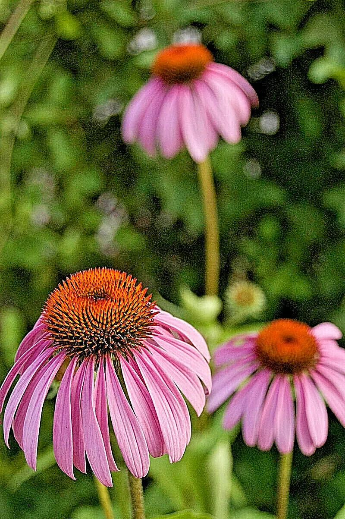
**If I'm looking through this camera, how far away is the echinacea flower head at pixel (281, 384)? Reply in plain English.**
The camera sees the echinacea flower head at pixel (281, 384) at a depth of 16.6in.

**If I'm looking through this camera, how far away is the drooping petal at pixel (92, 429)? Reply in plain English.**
The camera sees the drooping petal at pixel (92, 429) at a depth of 12.8in.

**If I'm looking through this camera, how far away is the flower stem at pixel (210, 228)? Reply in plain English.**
The camera sees the flower stem at pixel (210, 228) at a depth of 23.9in.

